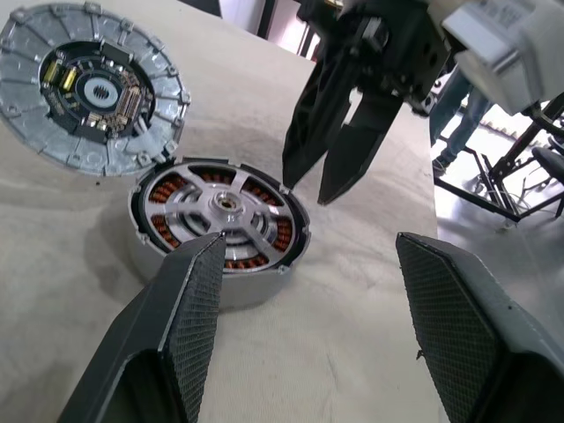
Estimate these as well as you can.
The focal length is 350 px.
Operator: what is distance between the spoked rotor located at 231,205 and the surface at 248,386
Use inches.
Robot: 3.6 inches.
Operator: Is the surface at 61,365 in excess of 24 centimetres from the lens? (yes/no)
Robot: No.
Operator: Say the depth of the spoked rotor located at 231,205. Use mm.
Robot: 192 millimetres.
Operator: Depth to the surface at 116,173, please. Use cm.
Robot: 17.7 centimetres.
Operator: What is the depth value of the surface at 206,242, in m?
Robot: 0.088 metres.
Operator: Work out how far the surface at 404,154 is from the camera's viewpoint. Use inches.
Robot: 15.8 inches.
